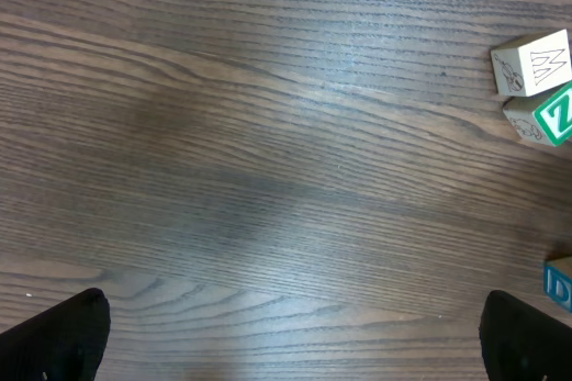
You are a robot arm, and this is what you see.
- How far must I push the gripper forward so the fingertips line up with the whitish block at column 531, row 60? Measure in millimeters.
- Looks like 147mm.
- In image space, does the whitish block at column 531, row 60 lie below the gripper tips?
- No.
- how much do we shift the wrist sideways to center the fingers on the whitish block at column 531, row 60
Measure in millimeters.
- Estimate: 142mm right.
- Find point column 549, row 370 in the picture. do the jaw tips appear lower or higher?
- In the picture, the jaw tips appear higher than point column 549, row 370.
